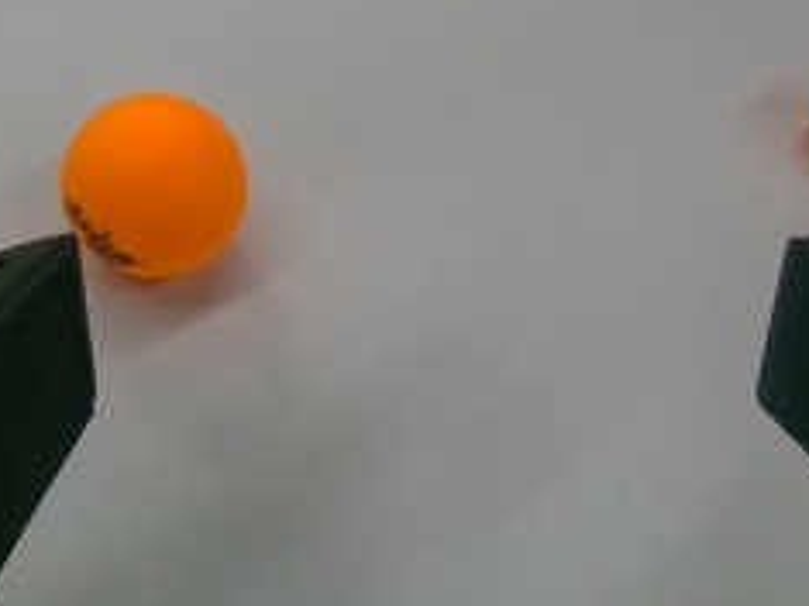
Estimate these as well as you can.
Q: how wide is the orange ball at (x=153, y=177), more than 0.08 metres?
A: No.
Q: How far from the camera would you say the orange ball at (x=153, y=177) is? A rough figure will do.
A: 0.15 metres, roughly.
